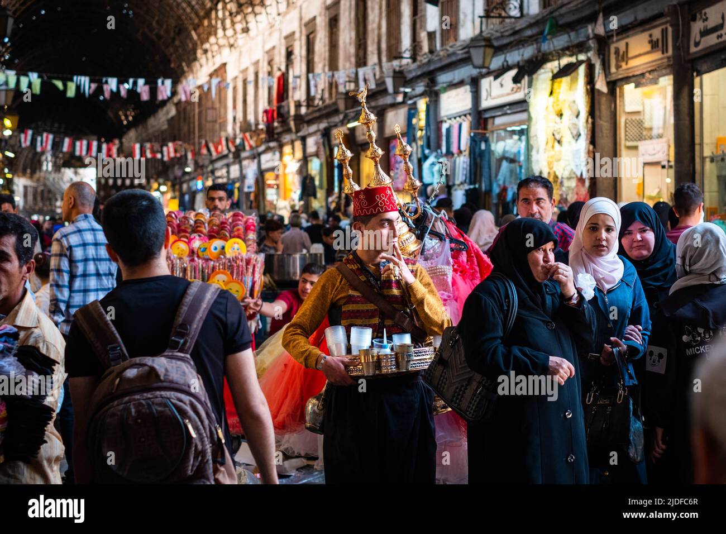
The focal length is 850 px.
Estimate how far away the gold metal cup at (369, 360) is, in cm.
390.0
